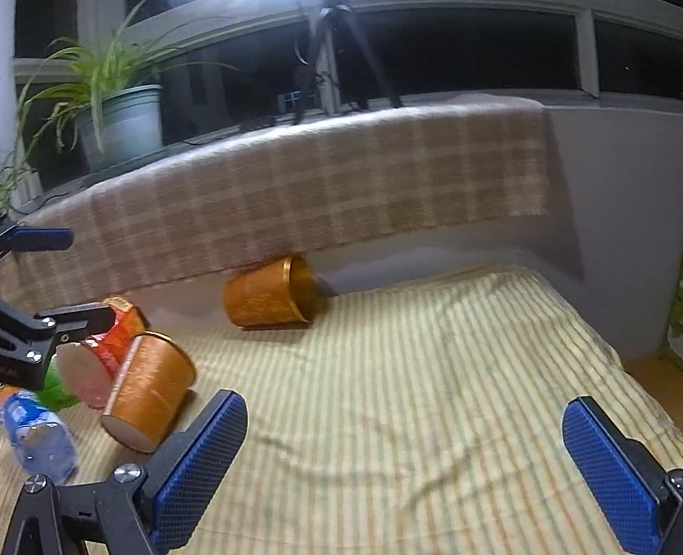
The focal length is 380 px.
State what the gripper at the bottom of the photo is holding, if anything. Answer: The gripper is open and holding nothing.
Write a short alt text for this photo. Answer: Orange cups and a plastic bottle lie on a striped cloth in front of a robot gripper, below a window ledge with a potted plant.
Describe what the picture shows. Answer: A gripper with blue-padded fingers is open over a striped cloth with two orange cups, a clear bottle and other items on it, while a plaid blanket and a potted plant sit on the window ledge behind.
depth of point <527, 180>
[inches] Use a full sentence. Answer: Seen from the camera, point <527, 180> lies at a depth of 14.8 inches.
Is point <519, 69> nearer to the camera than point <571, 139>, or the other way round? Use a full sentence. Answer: Between point <571, 139> and point <519, 69>, the lens is nearest to point <571, 139>.
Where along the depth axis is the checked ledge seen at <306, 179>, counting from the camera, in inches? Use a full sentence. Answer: The picture puts the checked ledge seen at <306, 179> at a depth of 15.1 inches.
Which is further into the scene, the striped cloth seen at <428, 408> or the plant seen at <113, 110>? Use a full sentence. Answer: Ranking the striped cloth seen at <428, 408> and the plant seen at <113, 110> by depth, the farther comes out as the plant.
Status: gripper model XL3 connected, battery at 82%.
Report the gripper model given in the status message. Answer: XL3
